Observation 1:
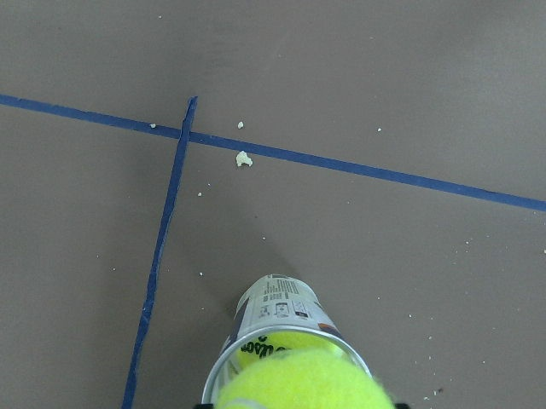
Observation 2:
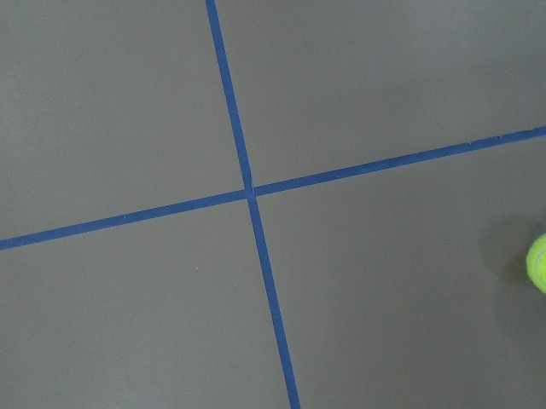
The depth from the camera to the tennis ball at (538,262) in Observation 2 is 378 millimetres.
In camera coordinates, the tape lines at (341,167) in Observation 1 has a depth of 388 millimetres.
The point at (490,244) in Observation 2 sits 414 millimetres from the camera.
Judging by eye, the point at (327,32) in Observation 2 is 416 millimetres from the camera.
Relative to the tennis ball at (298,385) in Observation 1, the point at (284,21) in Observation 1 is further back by 244 millimetres.
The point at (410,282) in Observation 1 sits 383 millimetres from the camera.
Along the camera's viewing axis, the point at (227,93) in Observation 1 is 391 millimetres out.
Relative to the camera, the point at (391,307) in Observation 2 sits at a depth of 412 millimetres.
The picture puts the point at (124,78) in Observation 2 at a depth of 414 millimetres.
